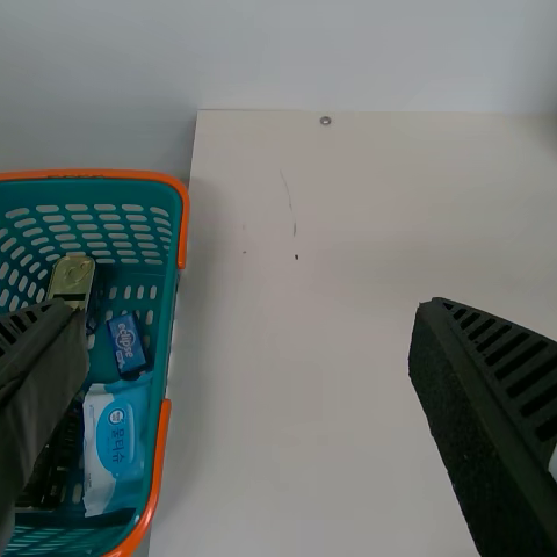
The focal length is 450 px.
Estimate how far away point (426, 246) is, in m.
0.51
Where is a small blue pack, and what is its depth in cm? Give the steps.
Position in the image: (115, 406)
Edges: (117, 382), (117, 508)
Apparent span = 508 - 382 = 126 px
Actual span ≈ 13.7 cm
Depth = focal length · actual span / apparent span = 450 · 13.7 / 126 = 48.9 cm
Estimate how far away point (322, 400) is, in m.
0.43
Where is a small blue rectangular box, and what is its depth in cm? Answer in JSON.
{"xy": [121, 327], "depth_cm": 58.3}
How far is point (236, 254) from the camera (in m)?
0.50
